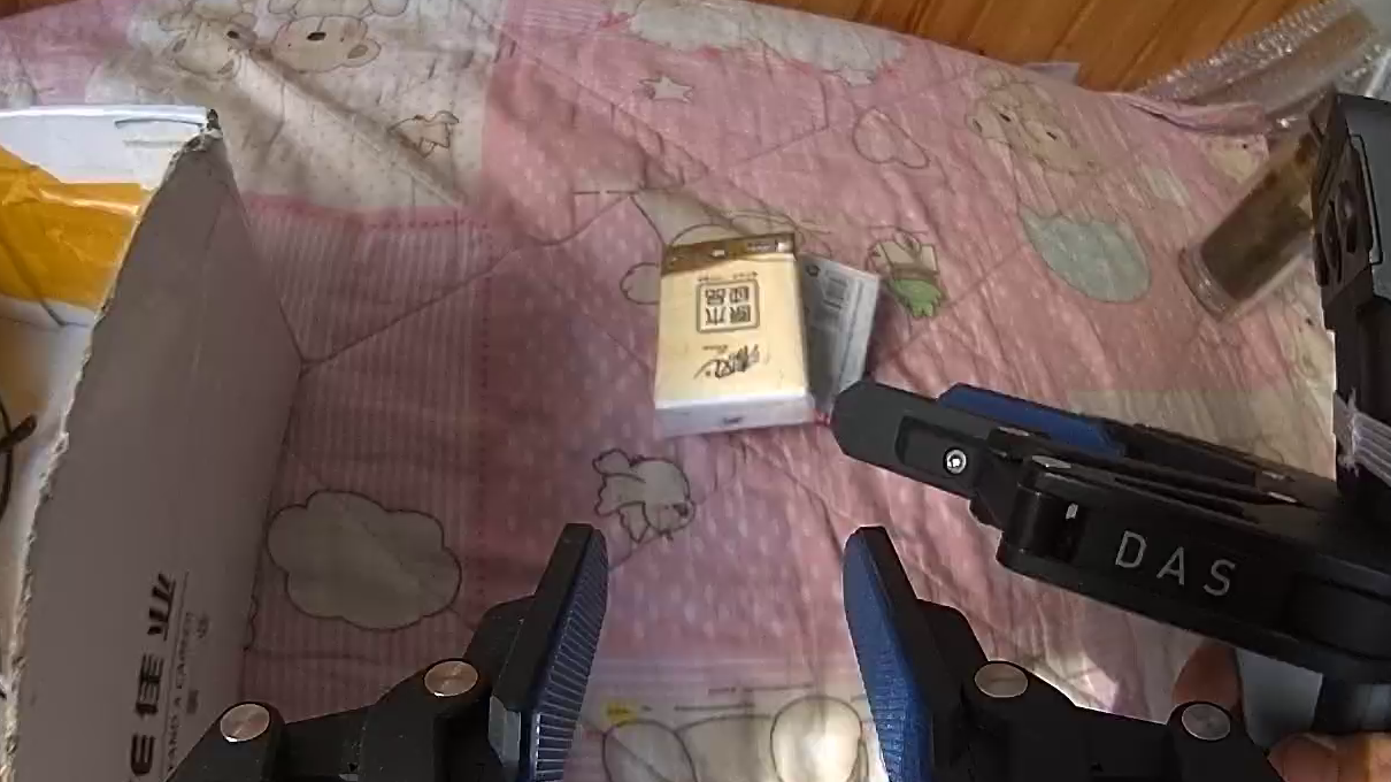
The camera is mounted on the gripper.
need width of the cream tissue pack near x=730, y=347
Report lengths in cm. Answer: ~5.2 cm.
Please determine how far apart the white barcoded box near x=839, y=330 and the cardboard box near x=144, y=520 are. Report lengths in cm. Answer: ~24.4 cm.
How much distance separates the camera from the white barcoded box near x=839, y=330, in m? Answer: ~0.280 m.
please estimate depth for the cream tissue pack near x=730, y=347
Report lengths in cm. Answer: ~24.5 cm.
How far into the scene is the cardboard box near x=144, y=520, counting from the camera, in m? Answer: ~0.113 m.
